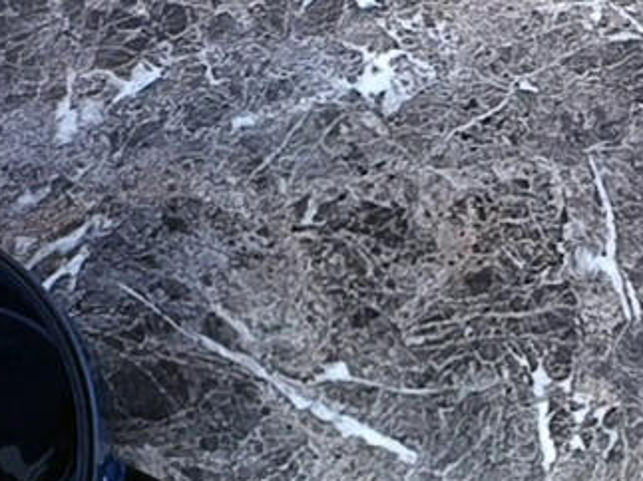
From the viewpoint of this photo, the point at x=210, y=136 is 24 centimetres away.
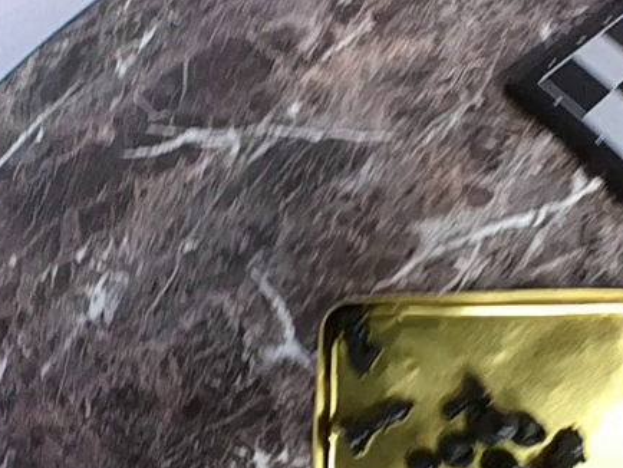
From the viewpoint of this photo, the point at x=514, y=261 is 23 centimetres away.
